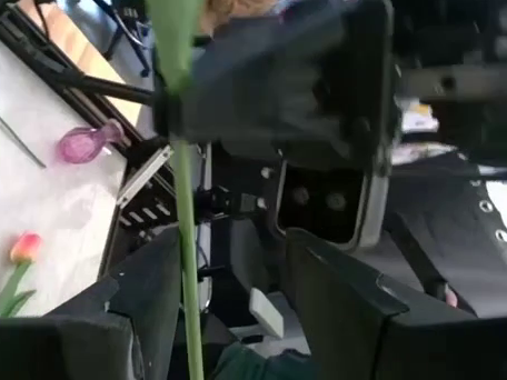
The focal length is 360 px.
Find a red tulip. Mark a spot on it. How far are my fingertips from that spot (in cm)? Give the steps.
Where the fingertips would meet: at (233, 246), depth ≈ 11.0 cm
Red tulip: at (25, 250), depth ≈ 46.6 cm
Forward = object depth - fingertip depth = 46.6 - 11.0 = 35.6 cm
Right of the fingertips ≈ -23.8 cm
Down from the fingertips ≈ 6.8 cm
Straight-line distance = √(forward² + right² + down²) = √(35.6² + (-23.8)² + 6.8²) = 43.4 cm
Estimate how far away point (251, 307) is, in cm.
134.0
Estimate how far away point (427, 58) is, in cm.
12.9
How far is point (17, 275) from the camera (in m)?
0.467
